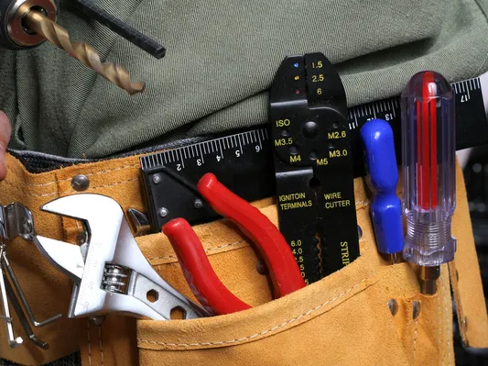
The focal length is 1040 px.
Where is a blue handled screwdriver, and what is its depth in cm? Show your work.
Pixel: (384, 186)
Endpoints: (376, 118), (393, 261)
Span in the image = √((393 − 376)² + (261 − 118)²) = 144 px
Actual span ≈ 7.2 cm
Distance = focal length × actual span ÷ span in the image = 1040 × 7.2 ÷ 144 = 52.0 cm
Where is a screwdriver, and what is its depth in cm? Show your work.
Pixel: (428, 174)
Endpoints: (428, 72), (428, 293)
Span in the image = 293 − 72 = 221 px
Actual span ≈ 11.0 cm
Distance = focal length × actual span ÷ span in the image = 1040 × 11.0 ÷ 221 = 51.8 cm
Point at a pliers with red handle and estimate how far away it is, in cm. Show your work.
Pixel: (252, 228)
Endpoints: (173, 219), (294, 291)
Span in the image = √((294 − 173)² + (291 − 219)²) = 141 px
Actual span ≈ 6.8 cm
Distance = focal length × actual span ÷ span in the image = 1040 × 6.8 ÷ 141 = 50.2 cm
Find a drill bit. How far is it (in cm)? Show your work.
Pixel: (81, 51)
Endpoints: (19, 9), (142, 91)
Span in the image = √((142 − 19)² + (91 − 9)²) = 148 px
Actual span ≈ 6.6 cm
Distance = focal length × actual span ÷ span in the image = 1040 × 6.6 ÷ 148 = 46.4 cm
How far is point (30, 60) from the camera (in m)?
0.545
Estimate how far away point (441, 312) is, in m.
0.537
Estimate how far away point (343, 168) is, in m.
0.520
